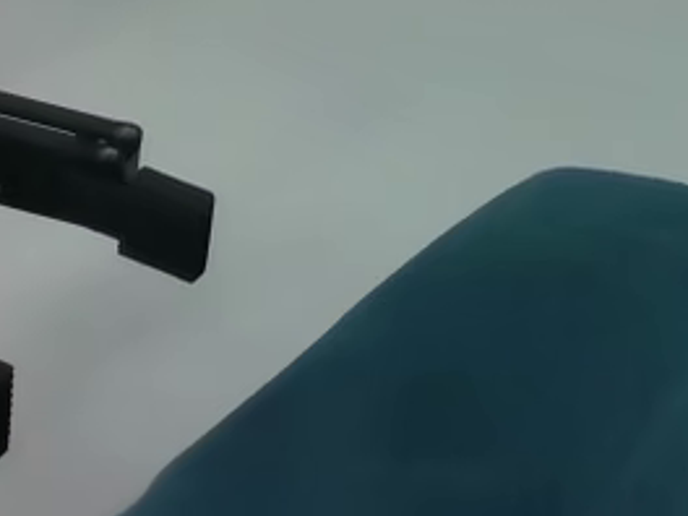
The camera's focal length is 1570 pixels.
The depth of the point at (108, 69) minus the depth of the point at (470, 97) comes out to 4.1 inches.
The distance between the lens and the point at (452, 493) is 14.2 inches.
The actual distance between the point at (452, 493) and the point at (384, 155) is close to 7.8 inches.
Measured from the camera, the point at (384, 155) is 21.2 inches away.
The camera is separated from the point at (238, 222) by 20.9 inches.
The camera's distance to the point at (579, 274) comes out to 15.7 inches.
